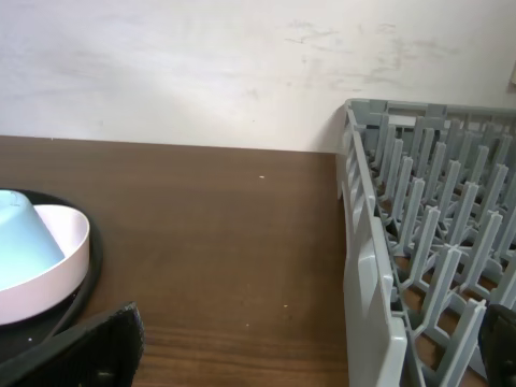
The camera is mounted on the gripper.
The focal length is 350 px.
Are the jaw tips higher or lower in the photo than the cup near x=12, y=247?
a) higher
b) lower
b
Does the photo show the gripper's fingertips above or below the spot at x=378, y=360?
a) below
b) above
b
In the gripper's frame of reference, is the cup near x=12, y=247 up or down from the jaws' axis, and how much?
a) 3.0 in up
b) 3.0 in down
b
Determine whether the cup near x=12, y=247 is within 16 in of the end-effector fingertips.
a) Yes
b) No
a
